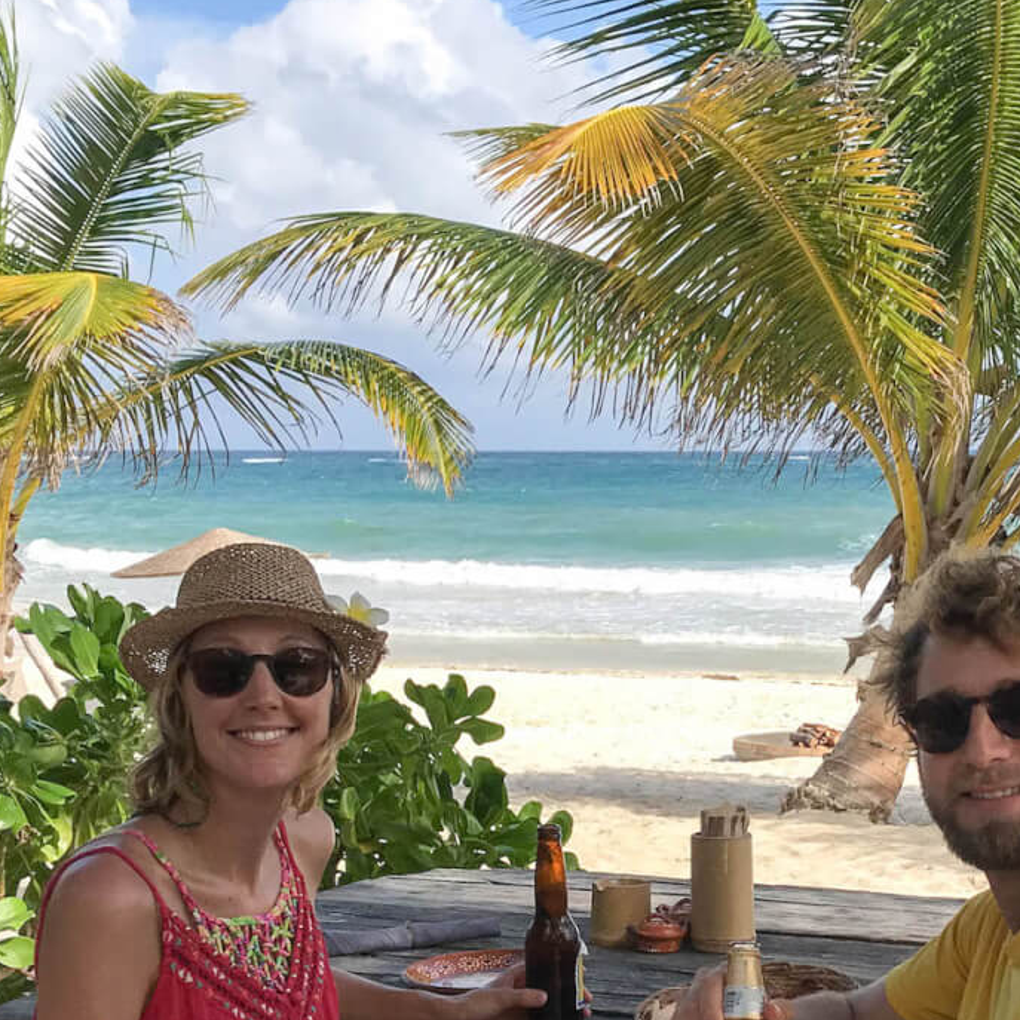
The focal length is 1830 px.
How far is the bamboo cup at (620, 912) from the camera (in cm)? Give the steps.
Edges: (620, 876), (620, 947)
Actual span ~ 12.6 cm
Span in pixels = 947 - 876 = 71 px
Depth = focal length * actual span / span in pixels = 1830 * 12.6 / 71 = 324.8 cm
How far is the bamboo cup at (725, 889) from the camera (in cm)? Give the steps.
Edges: (716, 808), (722, 954)
Actual span ~ 25.3 cm
Span in pixels = sqrt((722 - 716)**2 + (954 - 808)**2) = 146 px
Depth = focal length * actual span / span in pixels = 1830 * 25.3 / 146 = 317.1 cm
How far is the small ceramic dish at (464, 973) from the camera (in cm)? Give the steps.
Edges: (403, 974), (521, 962)
Actual span ~ 19.5 cm
Span in pixels = sqrt((521 - 403)**2 + (974 - 962)**2) = 119 px
Depth = focal length * actual span / span in pixels = 1830 * 19.5 / 119 = 299.9 cm
